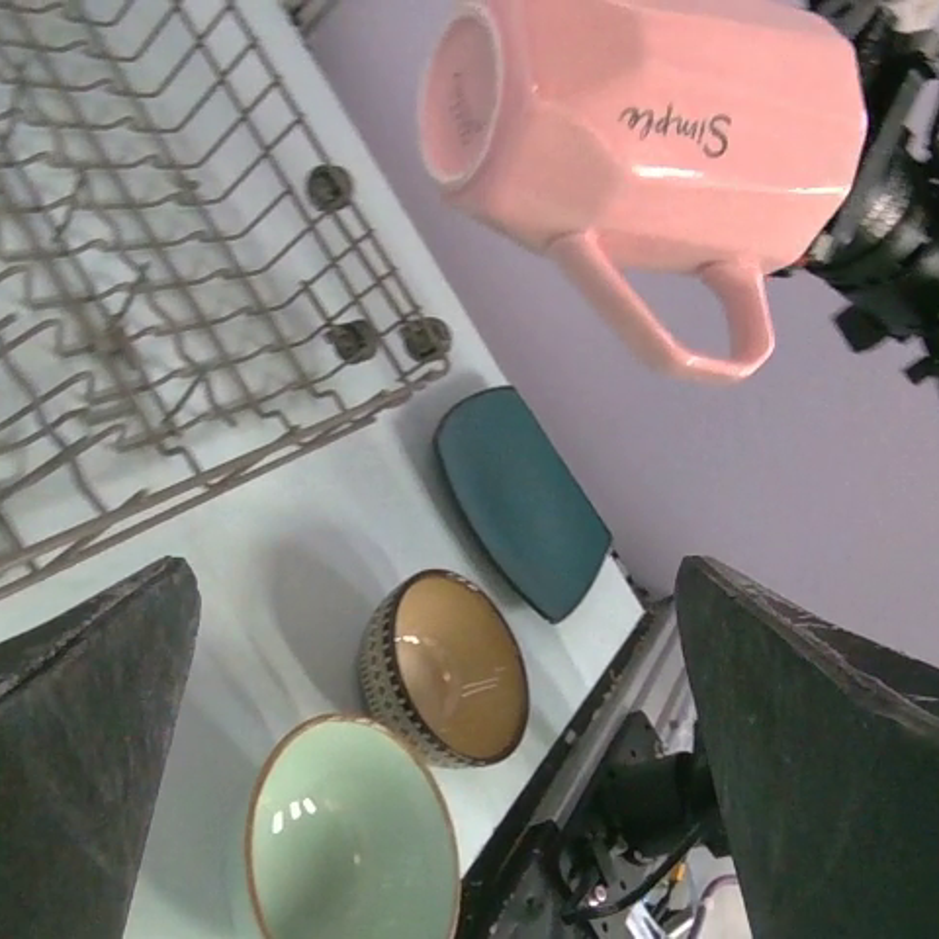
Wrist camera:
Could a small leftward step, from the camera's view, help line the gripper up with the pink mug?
No
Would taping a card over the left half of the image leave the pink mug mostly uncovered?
Yes
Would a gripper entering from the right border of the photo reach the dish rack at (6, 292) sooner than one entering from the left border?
No
